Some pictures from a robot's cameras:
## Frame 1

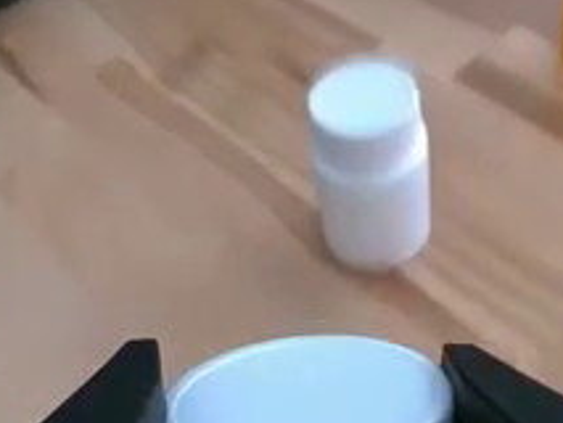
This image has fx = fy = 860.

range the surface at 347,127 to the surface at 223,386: 7.1 in
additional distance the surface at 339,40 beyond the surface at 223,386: 12.2 in
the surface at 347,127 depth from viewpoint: 10.7 in
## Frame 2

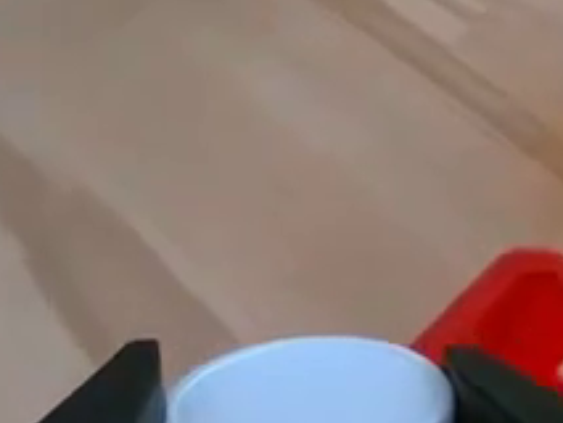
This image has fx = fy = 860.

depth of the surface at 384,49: 9.3 in
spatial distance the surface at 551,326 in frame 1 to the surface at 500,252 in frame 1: 1.4 in
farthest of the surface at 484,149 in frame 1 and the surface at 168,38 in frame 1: the surface at 168,38 in frame 1
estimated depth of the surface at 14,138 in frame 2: 9.1 in
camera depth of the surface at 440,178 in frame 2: 8.6 in
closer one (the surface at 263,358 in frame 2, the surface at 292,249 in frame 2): the surface at 263,358 in frame 2
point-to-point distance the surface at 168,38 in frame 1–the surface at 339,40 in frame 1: 3.4 in
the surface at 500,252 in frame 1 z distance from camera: 12.6 in
